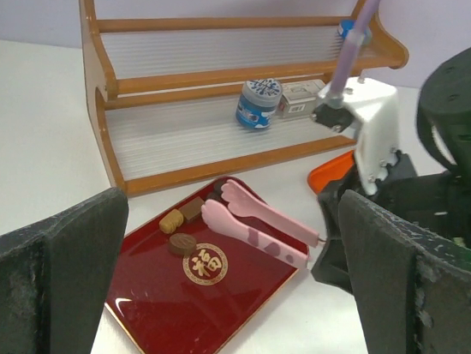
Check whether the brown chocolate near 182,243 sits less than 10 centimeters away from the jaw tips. No
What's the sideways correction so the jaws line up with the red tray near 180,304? Left 6.9 centimeters
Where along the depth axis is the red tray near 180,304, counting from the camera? 41.6 centimeters
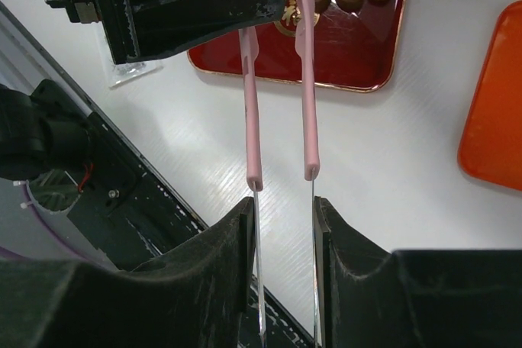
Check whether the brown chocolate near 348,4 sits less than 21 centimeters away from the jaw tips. No
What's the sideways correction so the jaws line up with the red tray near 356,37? Right 6.9 centimeters
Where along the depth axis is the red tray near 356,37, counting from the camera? 37.1 centimeters
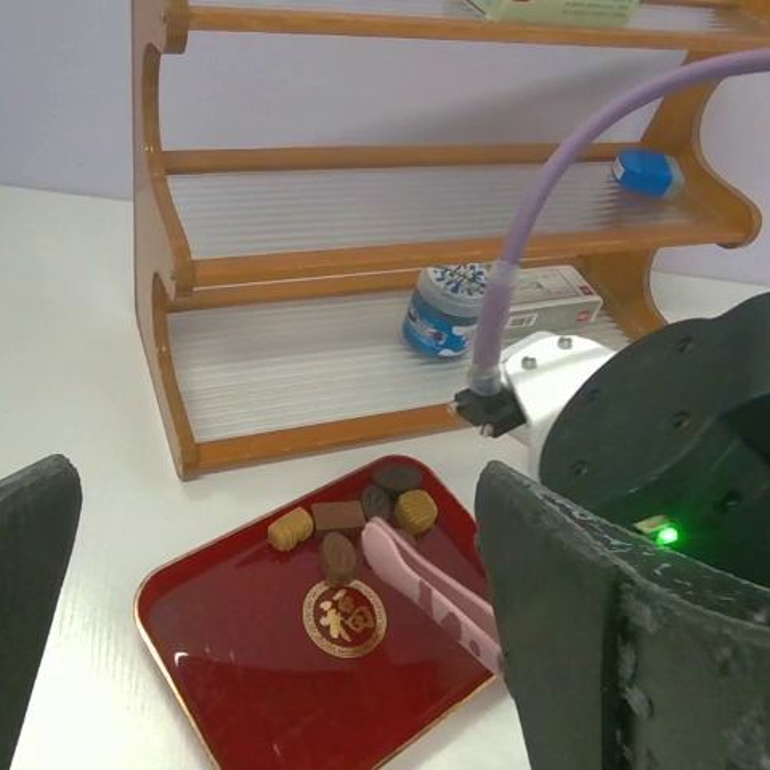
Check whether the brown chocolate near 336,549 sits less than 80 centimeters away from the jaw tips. Yes
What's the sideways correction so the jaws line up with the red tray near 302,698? Right 0.5 centimeters
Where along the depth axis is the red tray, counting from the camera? 41.4 centimeters
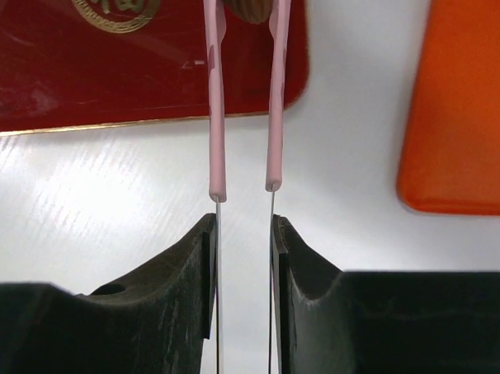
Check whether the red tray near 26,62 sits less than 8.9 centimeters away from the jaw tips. No
